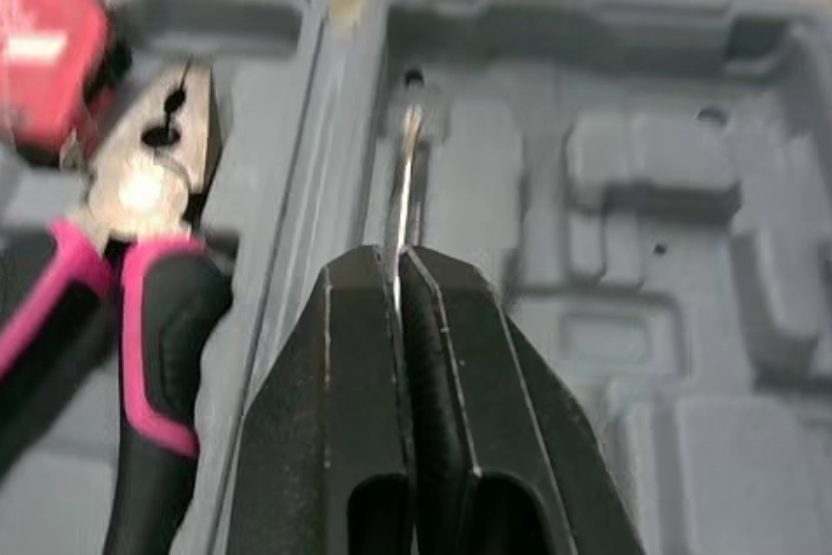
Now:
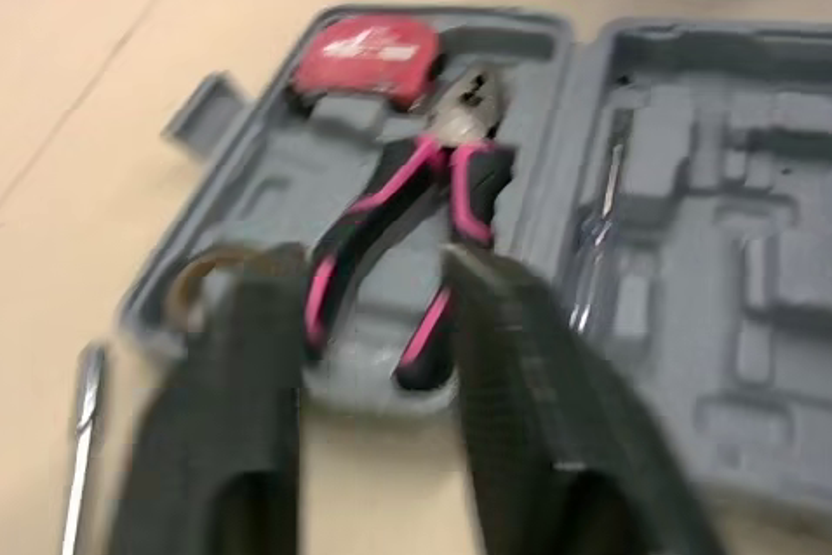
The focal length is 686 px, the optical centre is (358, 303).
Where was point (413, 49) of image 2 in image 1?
[62, 42]
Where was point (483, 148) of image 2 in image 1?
[178, 245]
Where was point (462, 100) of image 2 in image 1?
[144, 139]
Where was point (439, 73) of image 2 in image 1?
[119, 76]
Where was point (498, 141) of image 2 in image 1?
[207, 225]
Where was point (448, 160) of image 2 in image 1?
[118, 271]
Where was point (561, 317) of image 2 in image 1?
on the gripper
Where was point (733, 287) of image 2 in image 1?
hidden
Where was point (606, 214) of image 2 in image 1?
hidden
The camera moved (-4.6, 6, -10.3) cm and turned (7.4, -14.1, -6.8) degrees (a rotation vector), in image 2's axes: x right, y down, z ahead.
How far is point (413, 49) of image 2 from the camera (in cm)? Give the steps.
In image 1: (62, 42)
Lens distortion: small
With the camera's turn undone = (62, 42) rotated by (-7.4, 14.1, 6.8) degrees = (278, 132)
Disparity in x = 278 - 413 = -135 px
Pixels from centre = 278 - 358 = -80 px
Depth = (focal length * move right - pixels from centre * move ahead) / disparity = (686 * (-4.6) - (-80) * (-10.3)) / (-135) = (-3155.6 - 824) / (-135) = -3979.6 / (-135) = 29.5 cm
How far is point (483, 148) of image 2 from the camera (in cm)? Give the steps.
In image 1: (178, 245)
Lens distortion: small
With the camera's turn undone = (178, 245) rotated by (-7.4, 14.1, 6.8) degrees = (354, 324)
Disparity in y = 324 - 148 = 176 px
Pixels from centre = 324 - 303 = 21 px
Depth = (focal length * move down - pixels from centre * move ahead) / disparity = (686 * 6 - 21 * (-10.3)) / 176 = (4116 - (-216.3)) / 176 = 4332.3 / 176 = 24.6 cm
